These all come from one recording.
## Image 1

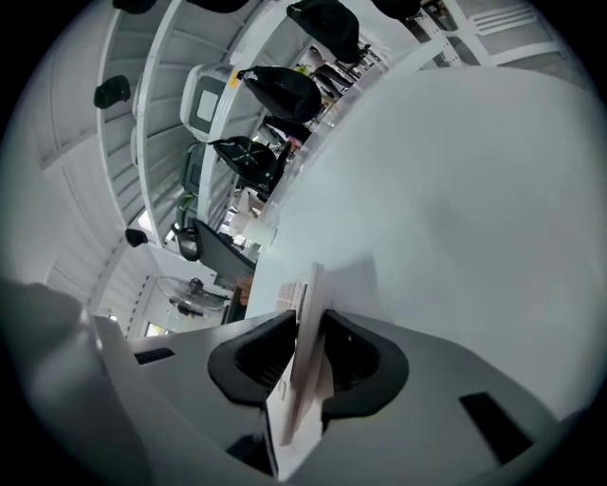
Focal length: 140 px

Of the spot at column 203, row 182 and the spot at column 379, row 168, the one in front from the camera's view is the spot at column 379, row 168.
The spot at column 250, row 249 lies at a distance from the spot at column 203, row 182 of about 19 in.
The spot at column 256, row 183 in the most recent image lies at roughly 20 in from the camera.
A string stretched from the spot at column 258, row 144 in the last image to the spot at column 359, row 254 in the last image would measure 21 in.
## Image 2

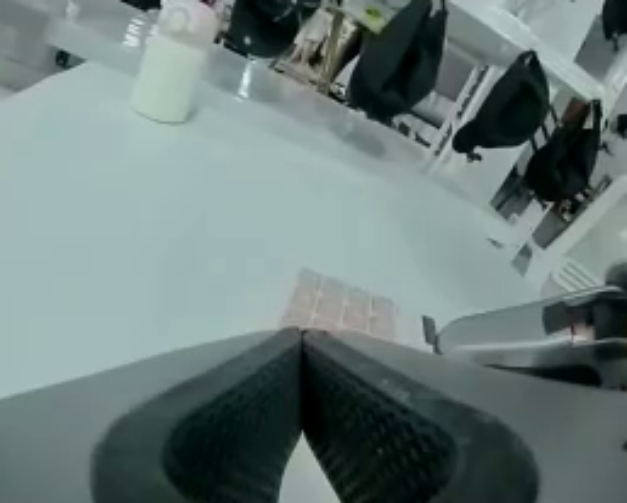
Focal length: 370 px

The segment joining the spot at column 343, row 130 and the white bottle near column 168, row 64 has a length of 23 in.
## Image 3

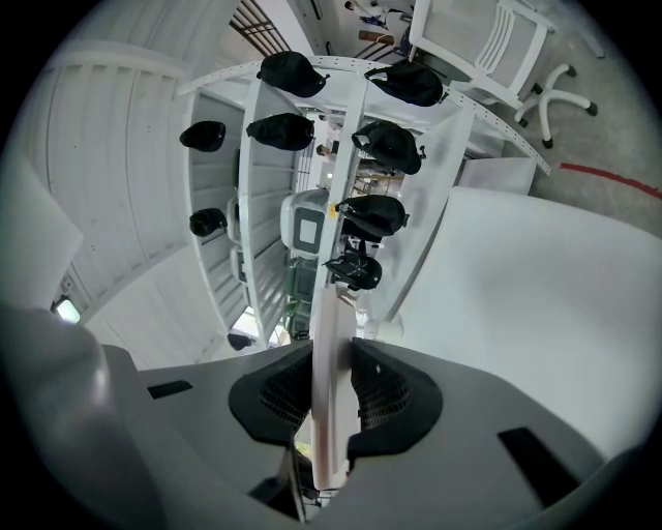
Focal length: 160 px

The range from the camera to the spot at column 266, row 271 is 42 in.
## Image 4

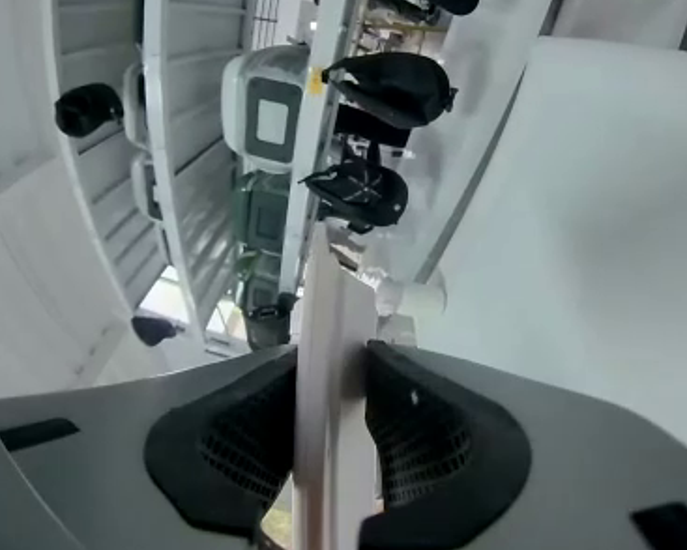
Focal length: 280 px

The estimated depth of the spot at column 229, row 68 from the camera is 22 in.
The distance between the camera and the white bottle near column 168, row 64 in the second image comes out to 13 in.
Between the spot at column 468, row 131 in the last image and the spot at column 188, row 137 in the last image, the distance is 34 in.
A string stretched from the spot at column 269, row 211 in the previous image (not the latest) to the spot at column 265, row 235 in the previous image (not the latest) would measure 6 in.
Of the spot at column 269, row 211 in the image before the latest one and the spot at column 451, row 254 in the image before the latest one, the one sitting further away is the spot at column 269, row 211 in the image before the latest one.
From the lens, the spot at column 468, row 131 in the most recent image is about 23 in away.
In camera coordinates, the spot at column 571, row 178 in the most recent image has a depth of 11 in.
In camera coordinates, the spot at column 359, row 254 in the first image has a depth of 5 in.
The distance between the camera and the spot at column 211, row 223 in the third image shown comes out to 26 in.
